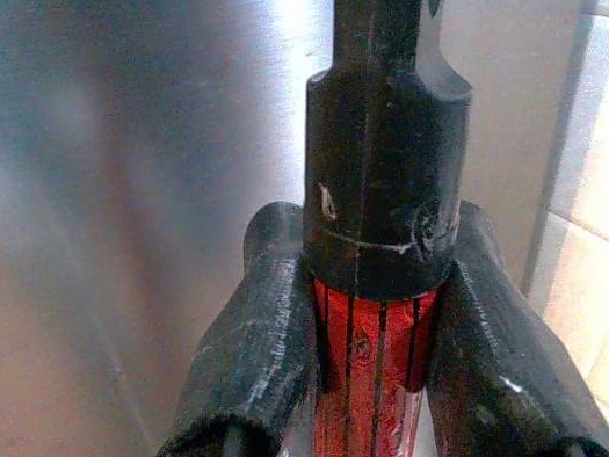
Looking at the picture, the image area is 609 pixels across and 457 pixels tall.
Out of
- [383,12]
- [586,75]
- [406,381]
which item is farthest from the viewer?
[586,75]

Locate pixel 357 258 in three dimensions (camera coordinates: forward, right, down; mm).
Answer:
(66, 7, 4)

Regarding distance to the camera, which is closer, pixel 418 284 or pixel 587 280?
pixel 418 284

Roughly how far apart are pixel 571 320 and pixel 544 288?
0.054 m

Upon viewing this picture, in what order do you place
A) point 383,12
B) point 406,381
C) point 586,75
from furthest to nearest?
point 586,75 → point 406,381 → point 383,12

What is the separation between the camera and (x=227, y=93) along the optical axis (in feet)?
0.819

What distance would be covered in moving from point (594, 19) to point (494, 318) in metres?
0.536

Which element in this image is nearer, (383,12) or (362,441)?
(383,12)

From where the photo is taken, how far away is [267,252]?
80 millimetres

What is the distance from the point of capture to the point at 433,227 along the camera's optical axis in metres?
0.064

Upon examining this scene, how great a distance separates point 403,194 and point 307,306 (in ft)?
0.071

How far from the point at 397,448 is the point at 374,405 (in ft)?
0.055

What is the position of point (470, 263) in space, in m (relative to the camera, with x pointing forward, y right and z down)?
(0.071, 0.025, 0.005)

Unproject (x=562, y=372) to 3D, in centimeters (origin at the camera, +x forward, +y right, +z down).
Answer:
(5.7, 3.2, 1.8)

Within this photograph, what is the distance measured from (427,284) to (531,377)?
18 mm

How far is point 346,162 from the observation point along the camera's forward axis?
6.2 cm

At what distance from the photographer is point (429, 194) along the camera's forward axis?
0.062 meters

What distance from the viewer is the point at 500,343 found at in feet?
0.194

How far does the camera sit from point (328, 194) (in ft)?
0.215

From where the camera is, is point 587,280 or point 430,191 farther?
point 587,280

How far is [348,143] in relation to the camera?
0.061 meters

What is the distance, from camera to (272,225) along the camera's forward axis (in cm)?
9.0
